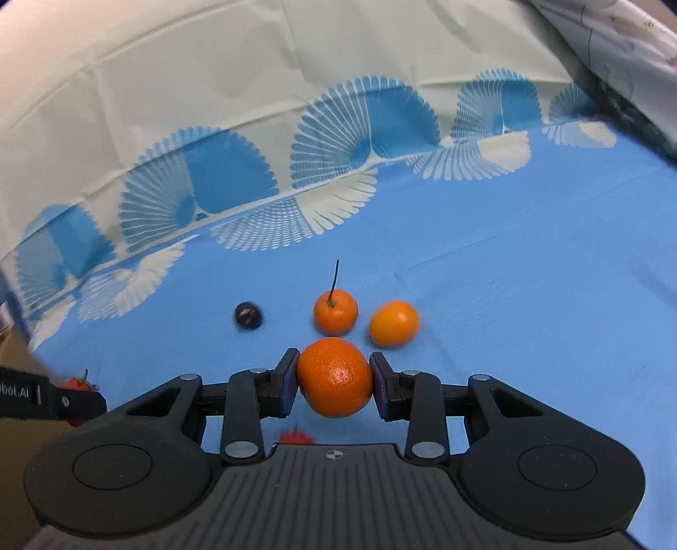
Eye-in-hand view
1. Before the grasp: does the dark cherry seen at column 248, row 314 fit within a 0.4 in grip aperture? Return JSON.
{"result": false}
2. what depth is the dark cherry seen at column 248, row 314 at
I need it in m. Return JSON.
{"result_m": 0.280}
